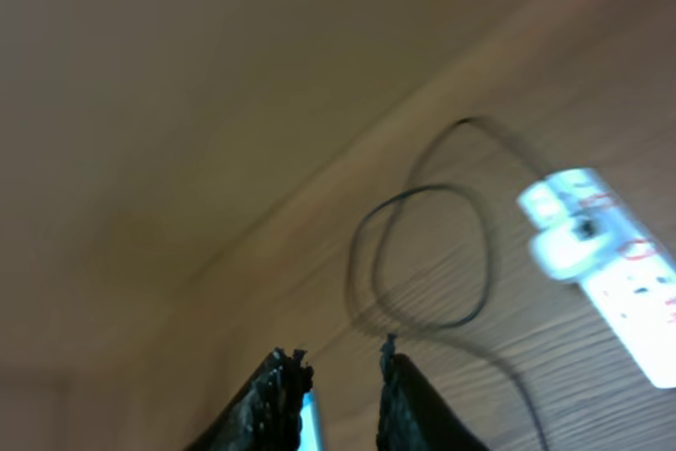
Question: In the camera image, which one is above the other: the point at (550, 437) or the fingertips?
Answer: the fingertips

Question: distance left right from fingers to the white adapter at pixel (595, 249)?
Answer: right: 21 cm

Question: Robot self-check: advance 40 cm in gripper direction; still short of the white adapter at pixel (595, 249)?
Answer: no

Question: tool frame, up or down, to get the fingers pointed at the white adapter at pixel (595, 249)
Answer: down

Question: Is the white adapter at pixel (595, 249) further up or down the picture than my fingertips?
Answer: up

